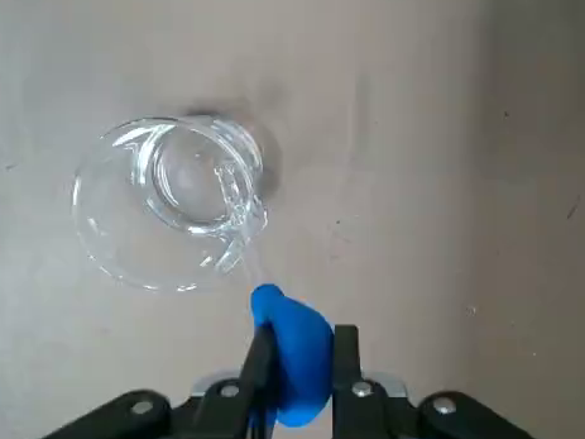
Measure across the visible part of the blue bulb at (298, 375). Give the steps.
Physical size ≈ 3.6 cm
Opposite edges: (288, 297), (305, 424)
Size in pixels = √((305 − 288)² + (424 − 297)²) = 128 px
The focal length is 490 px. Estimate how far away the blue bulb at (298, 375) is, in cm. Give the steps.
Distance from the camera = focal length × physical size ÷ size in pixels = 490 × 3.6 ÷ 128 = 13.8 cm
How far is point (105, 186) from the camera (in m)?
0.360
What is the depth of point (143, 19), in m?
0.344
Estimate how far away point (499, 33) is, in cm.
37.2
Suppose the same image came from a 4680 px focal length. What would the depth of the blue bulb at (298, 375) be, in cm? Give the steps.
Distance from the camera = focal length × physical size ÷ size in pixels = 4680 × 3.6 ÷ 128 = 131.6 cm
